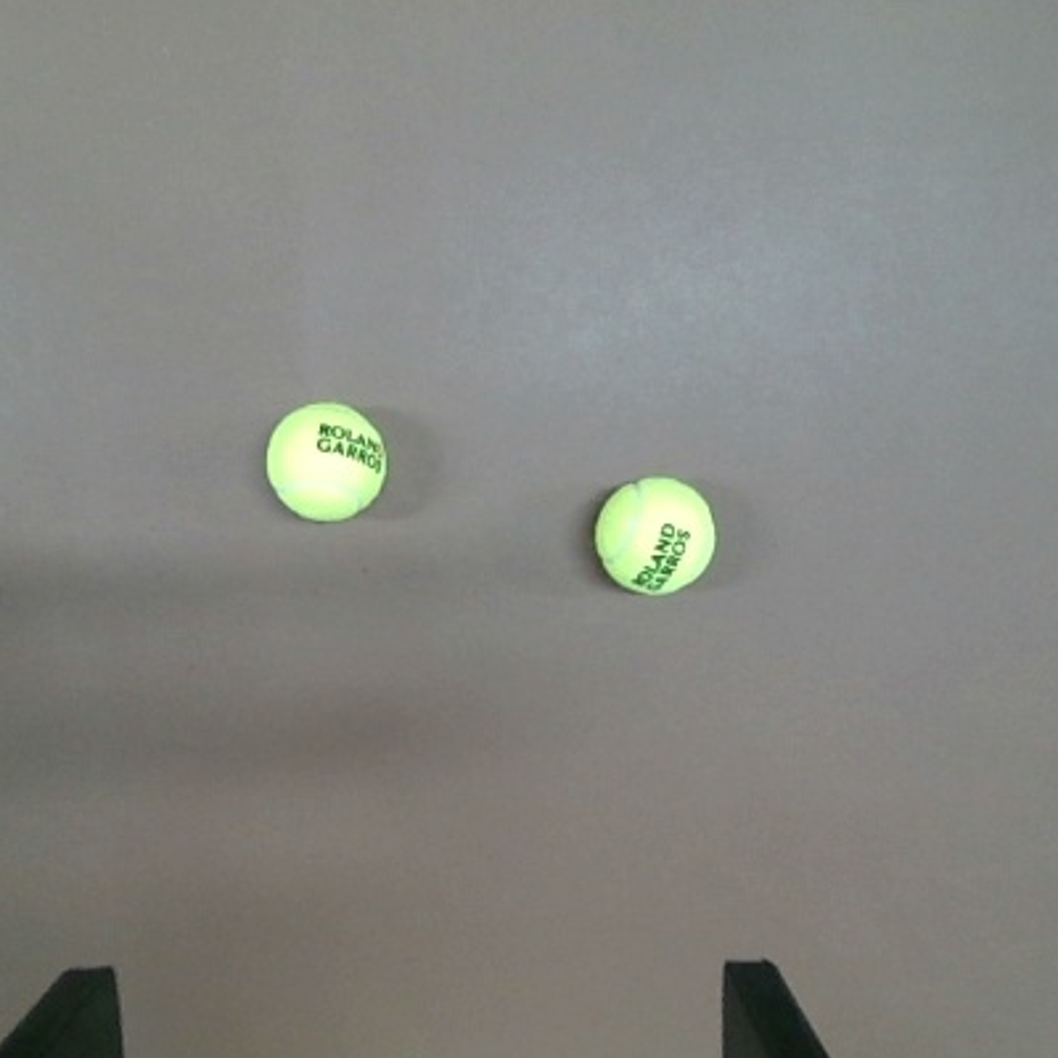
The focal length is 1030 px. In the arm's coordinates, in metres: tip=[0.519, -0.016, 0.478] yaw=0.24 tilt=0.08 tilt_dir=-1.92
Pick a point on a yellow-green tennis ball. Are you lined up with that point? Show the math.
Yellow-green tennis ball: pixel (329, 461)
Spot straight below the gripper: (498, 564)
Gap right in the image ≈ -0.092 m
Gap up in the image ≈ 0.068 m
Image right, in the arm's axes = (cos(yaw), sin(yaw)) = (cos(0.24), sin(0.24)) = (0.971, 0.238)
Image up, in the arm's axes = (-sin(yaw), cos(yaw)) = (-0.238, 0.971)
Move = gap right × image right + gap up × image up = -0.092 × (0.971, 0.238) + 0.068 × (-0.238, 0.971) = (-0.106, 0.044) m
Target = tip + move = (0.519, -0.016) + (-0.106, 0.044) = (0.413, 0.028) m
Distance to move = √((-0.106)² + 0.044²) = 0.115 m
Lined up (within 0.02 m)? 0.115 ≥ 0.02, so no
